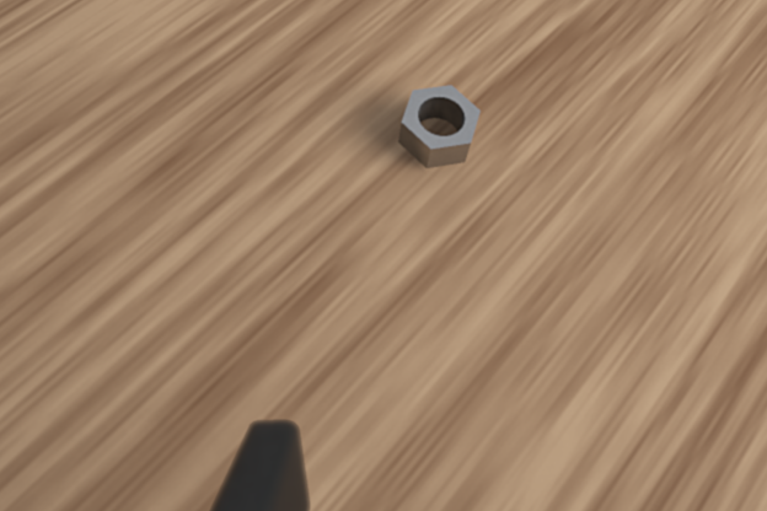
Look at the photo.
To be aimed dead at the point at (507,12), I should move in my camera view up.
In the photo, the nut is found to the left of the gripper.
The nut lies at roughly 0.197 m from the camera.
